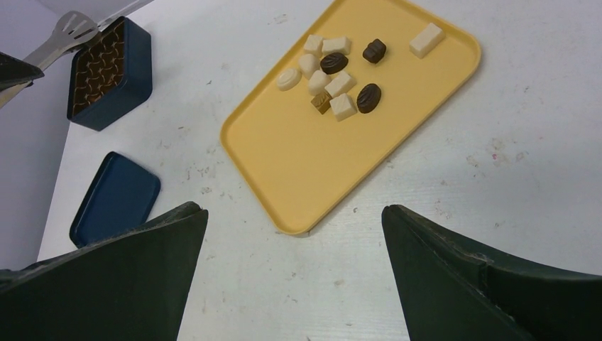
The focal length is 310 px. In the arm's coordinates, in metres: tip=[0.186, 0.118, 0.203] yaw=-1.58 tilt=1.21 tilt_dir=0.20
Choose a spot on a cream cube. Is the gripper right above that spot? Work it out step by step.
Cream cube: pixel (341, 103)
Going straight down, the gripper lands at: (386, 236)
Offset right in the picture ≈ -0.038 m
Offset up in the picture ≈ 0.159 m
Picture right, in the arm's axes = (cos(yaw), sin(yaw)) = (cos(-1.58), sin(-1.58)) = (-0.009, -1.000)
Picture up, in the arm's axes = (-sin(yaw), cos(yaw)) = (1.000, -0.009)
Move = offset right × picture right + offset up × picture up = -0.038 × (-0.009, -1.000) + 0.159 × (1.000, -0.009) = (0.159, 0.037) m
Goal = tip + move = (0.186, 0.118) + (0.159, 0.037) = (0.345, 0.155) m
Distance to move = √(0.159² + 0.037²) = 0.163 m
Lined up (within 0.02 m)? 0.163 ≥ 0.02, so no
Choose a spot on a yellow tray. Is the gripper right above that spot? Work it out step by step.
Yellow tray: pixel (304, 155)
Going straight down, the gripper lands at: (386, 236)
Offset right in the picture ≈ -0.097 m
Offset up in the picture ≈ 0.105 m
Picture right, in the arm's axes = (cos(yaw), sin(yaw)) = (cos(-1.58), sin(-1.58)) = (-0.009, -1.000)
Picture up, in the arm's axes = (-sin(yaw), cos(yaw)) = (1.000, -0.009)
Move = offset right × picture right + offset up × picture up = -0.097 × (-0.009, -1.000) + 0.105 × (1.000, -0.009) = (0.106, 0.096) m
Goal = tip + move = (0.186, 0.118) + (0.106, 0.096) = (0.292, 0.214) m
Distance to move = √(0.106² + 0.096²) = 0.143 m
Lined up (within 0.02 m)? 0.143 ≥ 0.02, so no
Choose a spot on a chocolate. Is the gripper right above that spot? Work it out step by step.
Chocolate: pixel (333, 63)
Going straight down, the gripper lands at: (386, 236)
Offset right in the picture ≈ -0.049 m
Offset up in the picture ≈ 0.221 m
Picture right, in the arm's axes = (cos(yaw), sin(yaw)) = (cos(-1.58), sin(-1.58)) = (-0.009, -1.000)
Picture up, in the arm's axes = (-sin(yaw), cos(yaw)) = (1.000, -0.009)
Move = offset right × picture right + offset up × picture up = -0.049 × (-0.009, -1.000) + 0.221 × (1.000, -0.009) = (0.221, 0.047) m
Goal = tip + move = (0.186, 0.118) + (0.221, 0.047) = (0.407, 0.165) m
Distance to move = √(0.221² + 0.047²) = 0.226 m
Lined up (within 0.02 m)? 0.226 ≥ 0.02, so no
